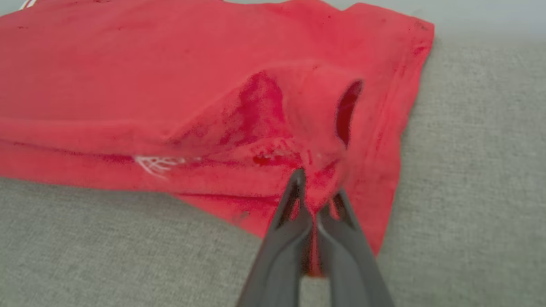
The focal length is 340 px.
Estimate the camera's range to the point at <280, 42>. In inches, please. That's 9.1in.
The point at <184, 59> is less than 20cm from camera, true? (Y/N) N
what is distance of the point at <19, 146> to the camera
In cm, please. Approximately 20.9cm.
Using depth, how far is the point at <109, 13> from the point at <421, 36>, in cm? 25.6cm
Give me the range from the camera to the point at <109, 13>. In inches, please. Close to 11.8in.
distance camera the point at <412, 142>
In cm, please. Estimated at 17.1cm.
